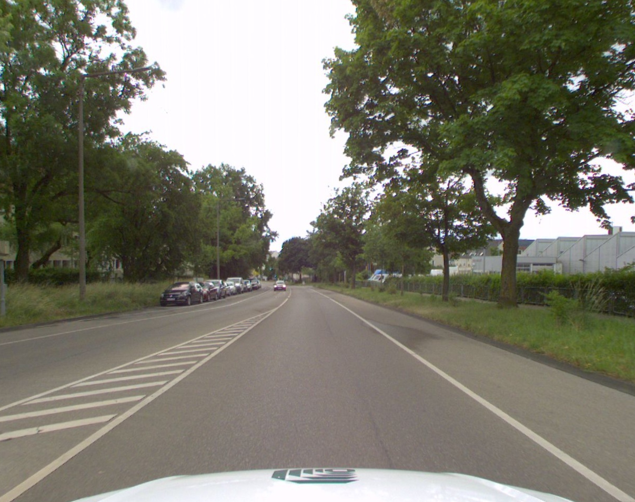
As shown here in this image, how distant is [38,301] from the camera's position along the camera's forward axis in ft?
70.2

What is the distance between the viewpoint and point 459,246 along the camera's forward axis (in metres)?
25.8

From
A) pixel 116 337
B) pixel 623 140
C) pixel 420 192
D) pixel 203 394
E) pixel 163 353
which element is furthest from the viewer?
pixel 420 192

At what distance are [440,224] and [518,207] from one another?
824 cm

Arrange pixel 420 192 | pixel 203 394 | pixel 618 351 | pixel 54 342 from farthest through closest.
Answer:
1. pixel 420 192
2. pixel 54 342
3. pixel 618 351
4. pixel 203 394

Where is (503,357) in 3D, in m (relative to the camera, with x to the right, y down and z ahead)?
(3.56, 2.03, 9.78)

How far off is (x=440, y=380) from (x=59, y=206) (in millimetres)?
31941

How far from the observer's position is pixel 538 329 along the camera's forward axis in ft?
39.1

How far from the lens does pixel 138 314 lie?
23.3 metres

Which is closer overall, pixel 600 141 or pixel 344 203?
pixel 600 141

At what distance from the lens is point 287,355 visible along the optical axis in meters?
10.3

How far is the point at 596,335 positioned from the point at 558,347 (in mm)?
1413

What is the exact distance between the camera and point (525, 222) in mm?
18339

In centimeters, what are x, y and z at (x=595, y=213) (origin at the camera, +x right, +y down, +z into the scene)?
(836, -109, 1565)

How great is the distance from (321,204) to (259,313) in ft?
125

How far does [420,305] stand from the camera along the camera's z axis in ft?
76.3

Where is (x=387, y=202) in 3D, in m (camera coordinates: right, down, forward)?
(3.38, -2.28, 25.09)

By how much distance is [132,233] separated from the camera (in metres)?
40.3

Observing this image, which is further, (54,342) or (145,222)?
(145,222)

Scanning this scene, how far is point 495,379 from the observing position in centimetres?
775

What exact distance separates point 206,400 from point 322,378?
2.07 meters

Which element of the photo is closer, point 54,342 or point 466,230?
point 54,342

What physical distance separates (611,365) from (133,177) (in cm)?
2790
